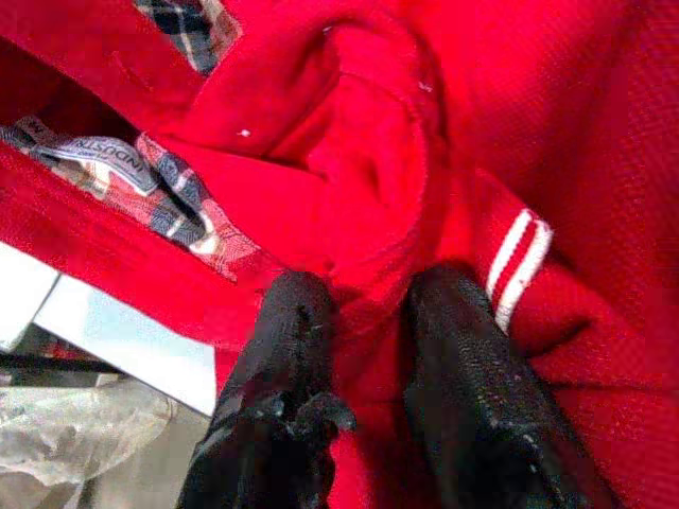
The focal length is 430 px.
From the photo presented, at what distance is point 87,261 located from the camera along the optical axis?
140mm

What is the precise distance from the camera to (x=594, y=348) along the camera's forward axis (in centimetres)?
6.6

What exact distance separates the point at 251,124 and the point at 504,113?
64 mm

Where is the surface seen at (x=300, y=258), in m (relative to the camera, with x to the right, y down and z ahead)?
(-0.011, 0.003, 0.118)

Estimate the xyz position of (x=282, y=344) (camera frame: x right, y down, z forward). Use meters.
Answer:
(-0.009, 0.015, 0.069)

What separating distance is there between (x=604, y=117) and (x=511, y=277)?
30mm

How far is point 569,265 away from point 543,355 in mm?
17

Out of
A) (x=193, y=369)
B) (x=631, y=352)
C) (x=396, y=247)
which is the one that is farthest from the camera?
(x=193, y=369)

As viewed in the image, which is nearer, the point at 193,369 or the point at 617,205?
the point at 617,205

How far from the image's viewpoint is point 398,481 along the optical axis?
9.0cm

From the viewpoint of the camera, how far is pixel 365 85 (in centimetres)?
9.4

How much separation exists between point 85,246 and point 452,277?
0.118 meters

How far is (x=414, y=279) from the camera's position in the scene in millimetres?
88

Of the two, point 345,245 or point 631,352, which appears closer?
point 631,352

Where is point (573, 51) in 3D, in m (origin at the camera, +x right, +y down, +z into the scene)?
(0.037, -0.031, 0.068)

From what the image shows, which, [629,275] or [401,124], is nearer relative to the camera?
[629,275]

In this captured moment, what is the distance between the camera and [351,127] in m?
0.099

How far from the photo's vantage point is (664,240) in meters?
0.064

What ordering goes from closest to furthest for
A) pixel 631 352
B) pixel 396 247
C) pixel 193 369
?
pixel 631 352 → pixel 396 247 → pixel 193 369

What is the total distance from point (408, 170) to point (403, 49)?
0.081ft

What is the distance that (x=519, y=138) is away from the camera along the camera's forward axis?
0.083 metres

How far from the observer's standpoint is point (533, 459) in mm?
54

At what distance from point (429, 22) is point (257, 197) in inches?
2.47
